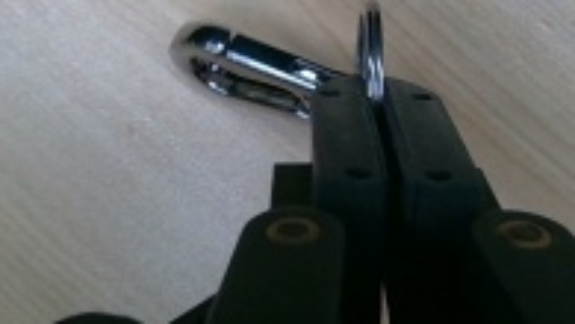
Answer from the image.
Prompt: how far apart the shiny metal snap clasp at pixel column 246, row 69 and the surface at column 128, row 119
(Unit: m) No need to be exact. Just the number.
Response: 0.03

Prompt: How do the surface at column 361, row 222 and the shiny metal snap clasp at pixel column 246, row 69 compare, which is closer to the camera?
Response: surface at column 361, row 222

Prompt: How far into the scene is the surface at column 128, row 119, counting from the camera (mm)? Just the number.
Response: 147

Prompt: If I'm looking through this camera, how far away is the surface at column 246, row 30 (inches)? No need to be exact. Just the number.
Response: 6

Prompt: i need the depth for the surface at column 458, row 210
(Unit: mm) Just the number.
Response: 78

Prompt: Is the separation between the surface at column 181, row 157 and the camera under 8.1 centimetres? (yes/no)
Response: No.

